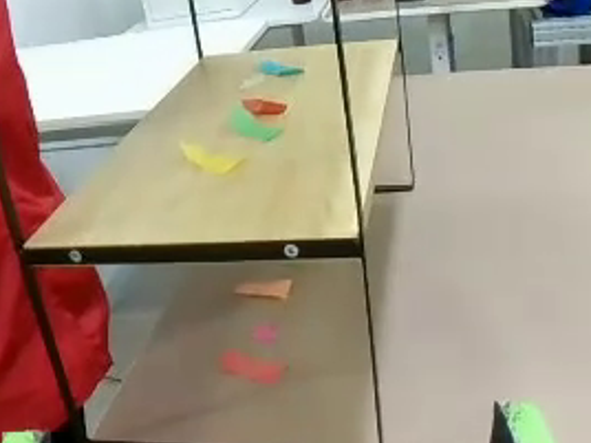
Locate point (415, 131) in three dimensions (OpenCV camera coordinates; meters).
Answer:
(0.149, -0.110, 0.974)

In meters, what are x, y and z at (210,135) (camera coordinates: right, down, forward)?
(-0.061, -0.062, 0.571)

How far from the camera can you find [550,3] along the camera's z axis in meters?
2.056

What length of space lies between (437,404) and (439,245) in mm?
222

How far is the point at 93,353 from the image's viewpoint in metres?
0.786

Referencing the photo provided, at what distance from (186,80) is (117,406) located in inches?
12.12

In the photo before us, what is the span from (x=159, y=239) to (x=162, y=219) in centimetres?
2.5

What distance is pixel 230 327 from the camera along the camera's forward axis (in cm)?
64.8

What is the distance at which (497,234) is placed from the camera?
0.723m

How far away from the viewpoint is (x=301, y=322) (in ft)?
2.097

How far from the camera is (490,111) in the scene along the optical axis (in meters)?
0.998

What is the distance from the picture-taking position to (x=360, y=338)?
608 millimetres

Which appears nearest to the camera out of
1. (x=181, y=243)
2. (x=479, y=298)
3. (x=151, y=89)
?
(x=181, y=243)

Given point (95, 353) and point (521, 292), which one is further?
point (95, 353)

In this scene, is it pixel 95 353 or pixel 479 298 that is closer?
pixel 479 298

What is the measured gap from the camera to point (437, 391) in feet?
1.773

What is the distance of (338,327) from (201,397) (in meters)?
0.124

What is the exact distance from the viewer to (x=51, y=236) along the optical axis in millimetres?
458

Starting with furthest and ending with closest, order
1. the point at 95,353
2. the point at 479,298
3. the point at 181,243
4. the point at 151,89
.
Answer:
the point at 151,89
the point at 95,353
the point at 479,298
the point at 181,243

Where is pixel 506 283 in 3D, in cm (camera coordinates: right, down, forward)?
(17.5, 5.1, 64.8)

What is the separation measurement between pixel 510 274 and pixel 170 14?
1783 mm

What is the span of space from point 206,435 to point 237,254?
16.3 cm
